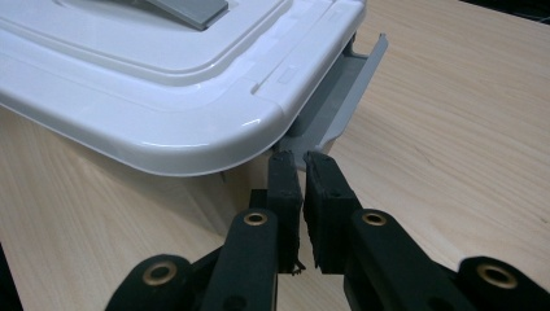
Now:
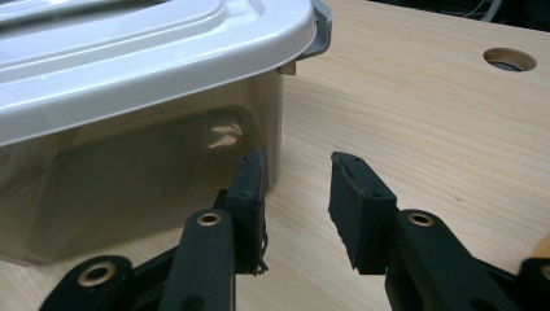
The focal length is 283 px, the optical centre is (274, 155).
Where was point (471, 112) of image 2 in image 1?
out of view
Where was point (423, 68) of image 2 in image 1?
[512, 80]
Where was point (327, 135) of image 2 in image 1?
[407, 136]
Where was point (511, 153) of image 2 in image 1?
out of view
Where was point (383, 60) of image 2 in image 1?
[468, 66]
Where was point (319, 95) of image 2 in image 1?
[400, 95]
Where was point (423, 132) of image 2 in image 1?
[508, 148]
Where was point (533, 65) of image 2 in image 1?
out of view
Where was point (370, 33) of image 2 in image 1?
[455, 35]
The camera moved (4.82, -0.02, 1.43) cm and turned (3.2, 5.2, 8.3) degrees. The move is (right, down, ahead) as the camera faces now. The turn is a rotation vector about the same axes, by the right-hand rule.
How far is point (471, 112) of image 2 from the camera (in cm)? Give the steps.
Same point in image 1: out of view, so can't triangulate
Estimated depth ≈ 26.2 cm
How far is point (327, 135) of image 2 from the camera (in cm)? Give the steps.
Same point in image 1: (407, 136)
Lens distortion: small
Corrected for the turn = (407, 136) rotated by (-3.2, -5.2, -8.3) degrees = (374, 136)
Parallax in x = 374 − 327 = 47 px
Pixels from centre = 374 − 274 = 100 px
Depth = (focal length × move right − pixels from centre × move ahead) ÷ parallax = (283 × 4.82 − 100 × 1.43) ÷ 47 = (1364.06 − 143) ÷ 47 = 1221.06 ÷ 47 = 26.0 cm
